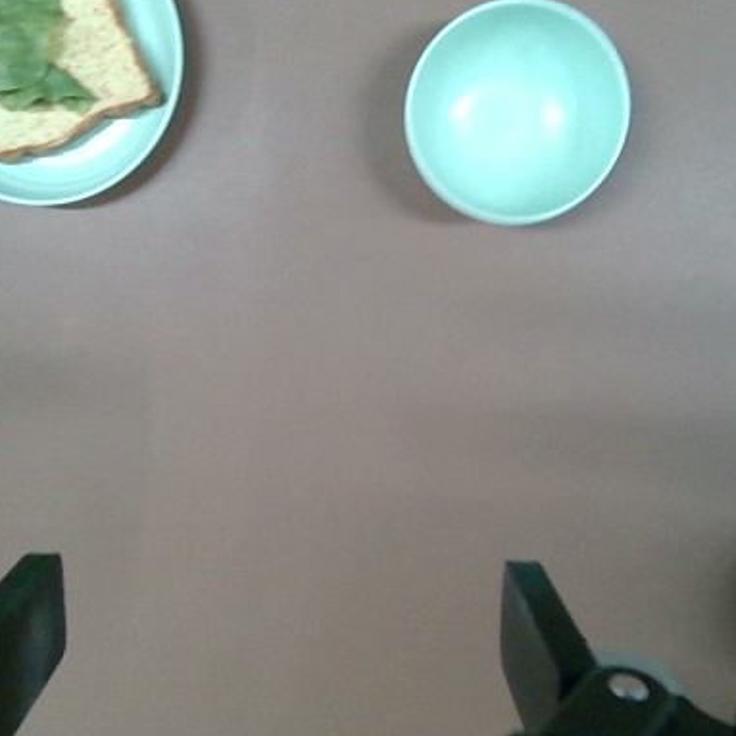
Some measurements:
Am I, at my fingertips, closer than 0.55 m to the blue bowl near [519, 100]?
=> yes
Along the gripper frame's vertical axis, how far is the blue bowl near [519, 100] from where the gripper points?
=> 0.178 m up
